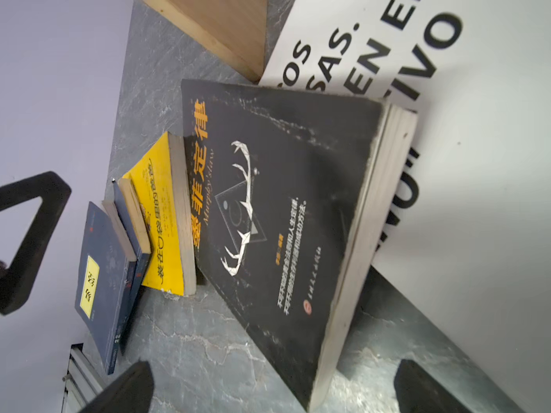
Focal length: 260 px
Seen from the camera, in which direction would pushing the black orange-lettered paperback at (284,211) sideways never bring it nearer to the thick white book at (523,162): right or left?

left

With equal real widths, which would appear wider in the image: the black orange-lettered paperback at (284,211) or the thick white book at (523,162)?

the thick white book

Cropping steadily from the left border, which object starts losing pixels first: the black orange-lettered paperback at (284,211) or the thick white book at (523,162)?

the black orange-lettered paperback

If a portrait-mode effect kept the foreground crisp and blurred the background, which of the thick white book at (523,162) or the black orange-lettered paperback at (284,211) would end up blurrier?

the black orange-lettered paperback

